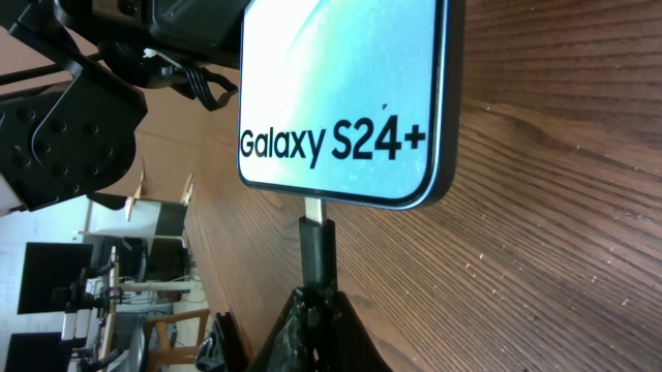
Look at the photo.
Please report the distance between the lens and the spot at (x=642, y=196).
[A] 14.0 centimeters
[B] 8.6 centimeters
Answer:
A
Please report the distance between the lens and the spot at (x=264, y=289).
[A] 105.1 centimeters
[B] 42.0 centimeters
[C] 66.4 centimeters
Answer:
B
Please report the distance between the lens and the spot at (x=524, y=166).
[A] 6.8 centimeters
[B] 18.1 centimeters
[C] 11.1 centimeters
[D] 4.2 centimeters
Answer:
B
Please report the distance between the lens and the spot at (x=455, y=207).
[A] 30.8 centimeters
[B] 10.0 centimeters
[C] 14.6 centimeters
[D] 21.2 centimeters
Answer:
D
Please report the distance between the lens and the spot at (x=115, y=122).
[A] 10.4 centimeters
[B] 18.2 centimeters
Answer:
B
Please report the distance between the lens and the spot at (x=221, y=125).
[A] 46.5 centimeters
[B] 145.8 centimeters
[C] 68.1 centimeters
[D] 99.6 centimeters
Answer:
C
